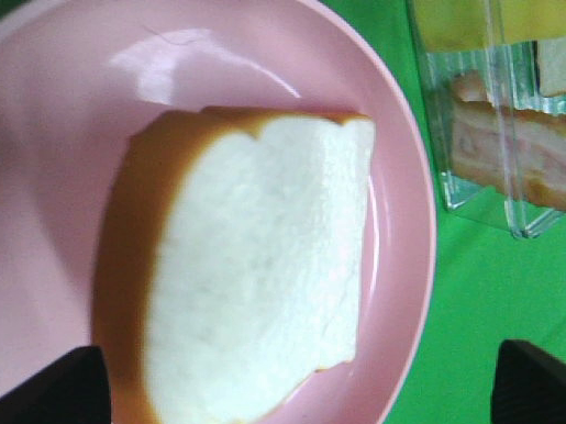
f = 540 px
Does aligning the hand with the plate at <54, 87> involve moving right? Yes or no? No.
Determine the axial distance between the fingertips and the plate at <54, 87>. 6.5 cm.
